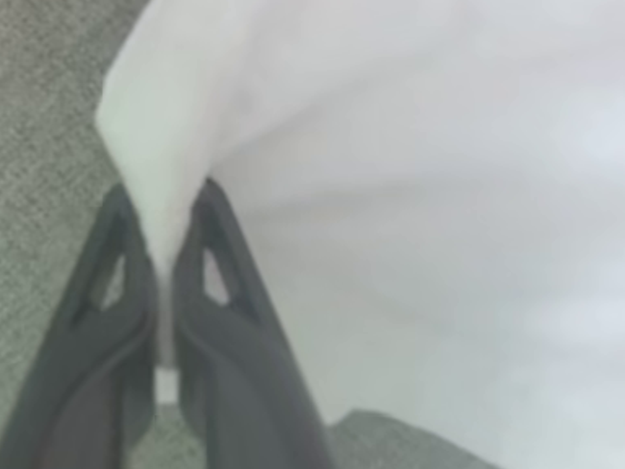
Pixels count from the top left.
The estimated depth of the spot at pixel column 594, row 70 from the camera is 0.123 m.
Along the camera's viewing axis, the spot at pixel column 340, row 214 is 0.122 m out.
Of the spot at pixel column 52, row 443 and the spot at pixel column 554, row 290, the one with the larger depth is the spot at pixel column 554, row 290.
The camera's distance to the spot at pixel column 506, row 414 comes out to 0.136 m.
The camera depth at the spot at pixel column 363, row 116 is 0.120 m.
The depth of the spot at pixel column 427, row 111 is 0.121 m.
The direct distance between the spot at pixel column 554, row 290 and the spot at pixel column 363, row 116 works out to 0.040 m.
